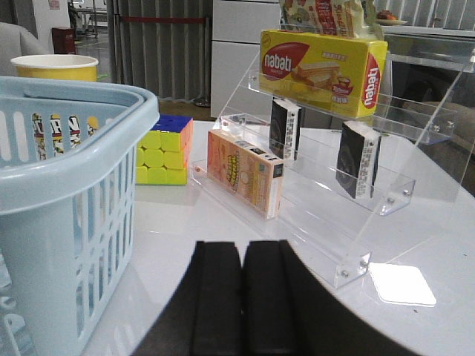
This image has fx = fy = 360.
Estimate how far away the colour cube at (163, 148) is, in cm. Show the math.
True size ≈ 11.6 cm
Opposite edges: (161, 184), (166, 115)
Apparent size = √((166 - 161)² + (184 - 115)²) = 69 px
Distance = focal length · true size / apparent size = 360 · 11.6 / 69 = 60.5 cm
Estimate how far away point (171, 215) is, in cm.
50.2
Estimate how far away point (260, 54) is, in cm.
57.0
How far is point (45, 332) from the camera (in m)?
0.243
